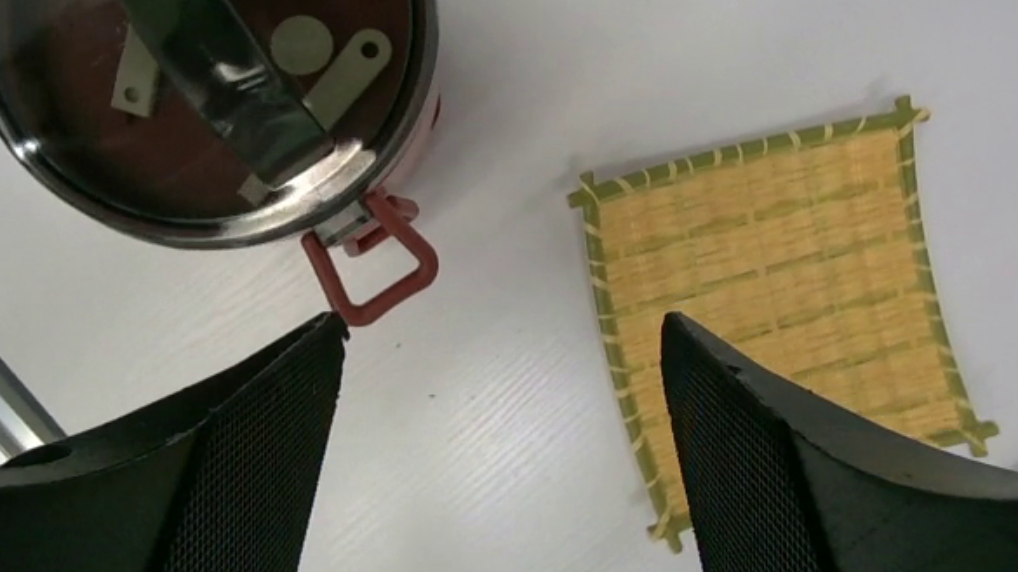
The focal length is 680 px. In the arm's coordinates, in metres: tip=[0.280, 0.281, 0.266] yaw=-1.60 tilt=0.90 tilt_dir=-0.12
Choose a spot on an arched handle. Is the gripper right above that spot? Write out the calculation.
Arched handle: at (359, 315)
Where the gripper would land: (451, 270)
Gap right in the picture ≈ -0.038 m
Gap up in the picture ≈ -0.007 m
Picture right, in the arm's axes = (cos(yaw), sin(yaw)) = (cos(-1.60), sin(-1.60)) = (-0.029, -1.000)
Picture up, in the arm's axes = (-sin(yaw), cos(yaw)) = (1.000, -0.029)
Move = gap right × picture right + gap up × picture up = -0.038 × (-0.029, -1.000) + (-0.007) × (1.000, -0.029) = (-0.006, 0.038) m
Goal = tip + move = (0.280, 0.281) + (-0.006, 0.038) = (0.274, 0.319) m
Distance to move = √((-0.006)² + 0.038²) = 0.038 m
Lined up (within 0.02 m)? 0.038 ≥ 0.02, so no
